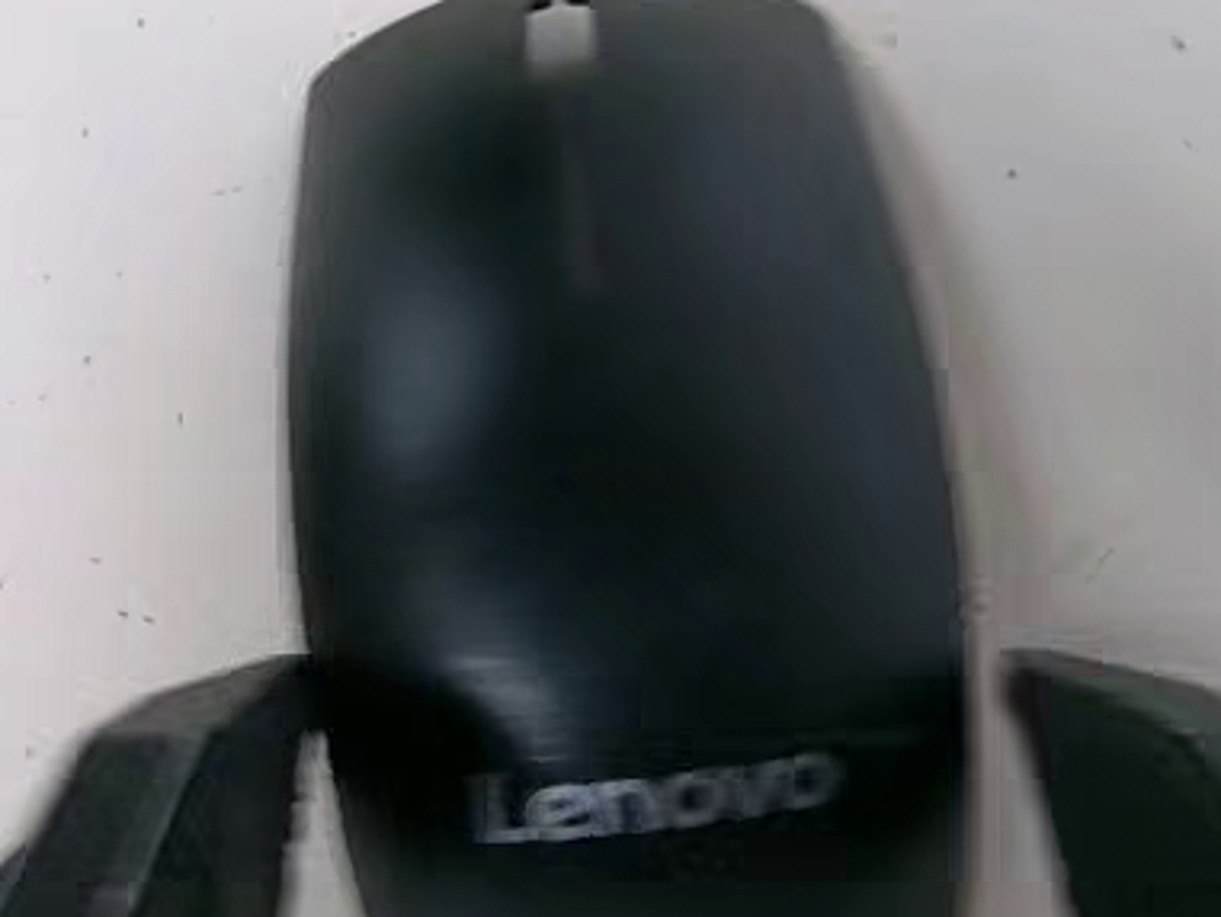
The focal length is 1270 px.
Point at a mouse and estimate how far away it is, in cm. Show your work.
Location: (620, 472)
Edge pixels: (298, 589), (954, 507)
Size in pixels = sqrt((954 - 298)^2 + (589 - 507)^2) = 661 px
Actual size ≈ 5.6 cm
Distance = focal length * actual size / size in pixels = 1270 * 5.6 / 661 = 10.8 cm
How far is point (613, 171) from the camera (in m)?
0.109
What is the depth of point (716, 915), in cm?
9.2
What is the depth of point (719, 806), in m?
0.091
